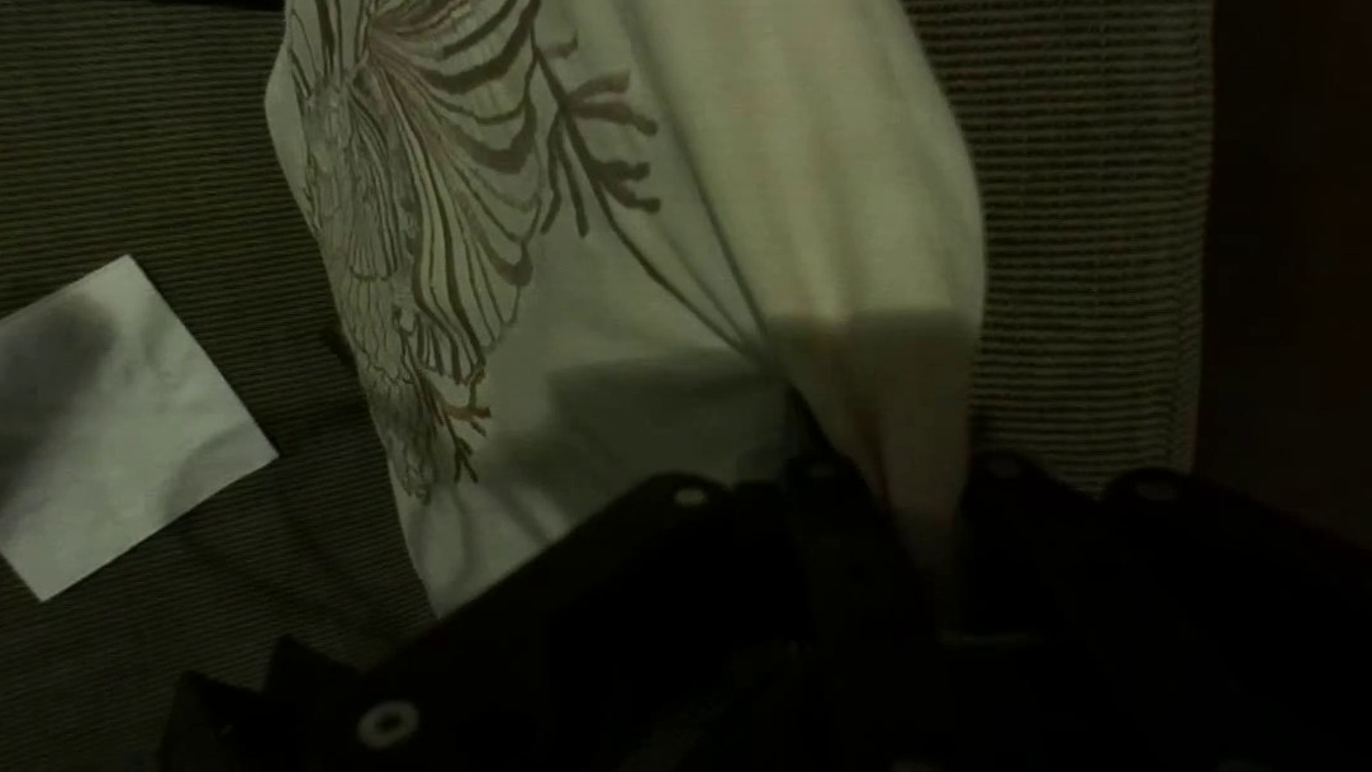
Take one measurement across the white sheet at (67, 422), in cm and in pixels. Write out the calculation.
Real span ~ 17.1 cm
Edge pixels: (3, 318), (142, 542)
Apparent span = sqrt((142 - 3)**2 + (542 - 318)**2) = 264 px
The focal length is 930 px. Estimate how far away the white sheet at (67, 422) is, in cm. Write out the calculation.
Distance = focal length * real span / apparent span = 930 * 17.1 / 264 = 60.2 cm
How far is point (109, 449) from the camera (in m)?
0.620
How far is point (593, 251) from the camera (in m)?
0.212
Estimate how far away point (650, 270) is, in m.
0.200
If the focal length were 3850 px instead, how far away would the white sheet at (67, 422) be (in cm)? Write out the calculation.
Distance = focal length * real span / apparent span = 3850 * 17.1 / 264 = 249.4 cm
